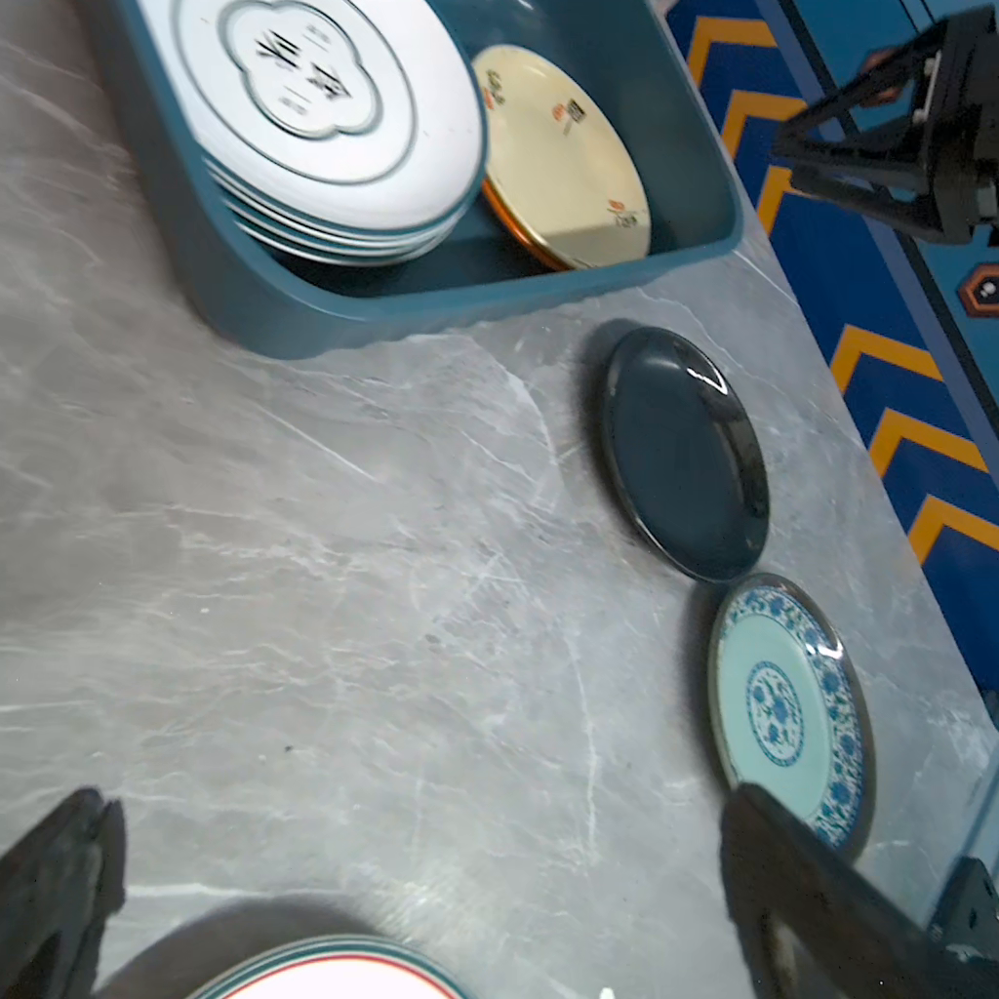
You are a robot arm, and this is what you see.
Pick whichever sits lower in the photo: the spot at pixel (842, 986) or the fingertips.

In the photo, the spot at pixel (842, 986) appears lower than the fingertips.

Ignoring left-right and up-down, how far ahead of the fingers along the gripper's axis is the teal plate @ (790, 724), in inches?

Looks like 8.7 inches.

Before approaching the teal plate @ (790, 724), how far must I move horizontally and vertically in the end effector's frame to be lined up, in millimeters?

The gripper should go 227 millimeters to the right and 227 millimeters down.

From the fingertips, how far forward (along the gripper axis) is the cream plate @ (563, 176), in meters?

0.389 meters along the approach axis.

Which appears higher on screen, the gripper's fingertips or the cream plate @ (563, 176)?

The cream plate @ (563, 176) is higher in the photo.

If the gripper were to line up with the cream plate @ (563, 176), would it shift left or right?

Right, as far as I can tell.

